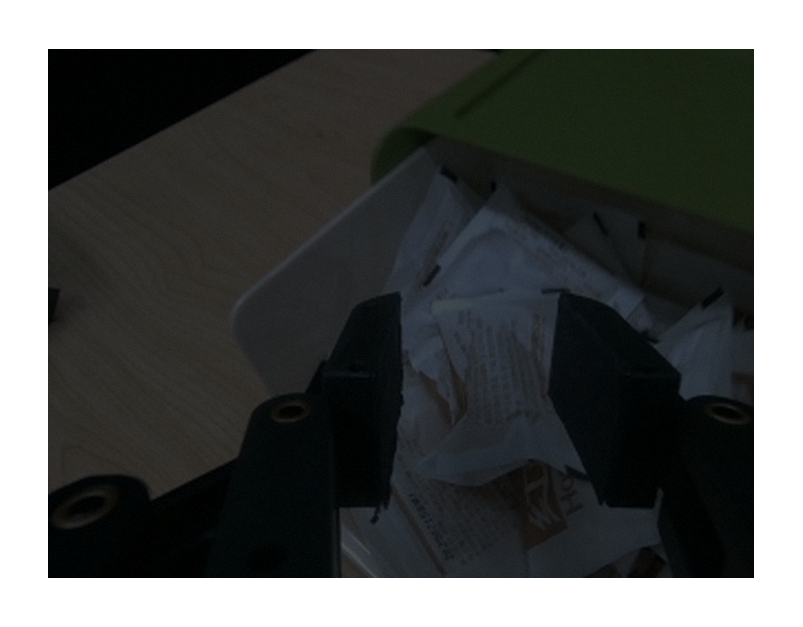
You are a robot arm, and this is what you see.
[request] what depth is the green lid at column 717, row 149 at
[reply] 13.1 cm
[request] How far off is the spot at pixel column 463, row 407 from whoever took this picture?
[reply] 14.1 cm
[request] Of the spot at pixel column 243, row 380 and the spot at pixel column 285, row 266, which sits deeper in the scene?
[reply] the spot at pixel column 243, row 380
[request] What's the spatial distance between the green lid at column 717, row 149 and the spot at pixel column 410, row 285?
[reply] 10.7 cm
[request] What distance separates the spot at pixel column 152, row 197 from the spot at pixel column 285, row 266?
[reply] 30.1 cm
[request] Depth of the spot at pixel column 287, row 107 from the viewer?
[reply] 45.7 cm
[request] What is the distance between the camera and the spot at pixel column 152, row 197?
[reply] 38.6 cm
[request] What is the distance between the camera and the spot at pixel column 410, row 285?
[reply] 18.2 cm
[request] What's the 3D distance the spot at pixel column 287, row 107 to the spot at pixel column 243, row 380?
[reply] 30.5 cm
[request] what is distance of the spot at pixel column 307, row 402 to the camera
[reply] 7.2 cm
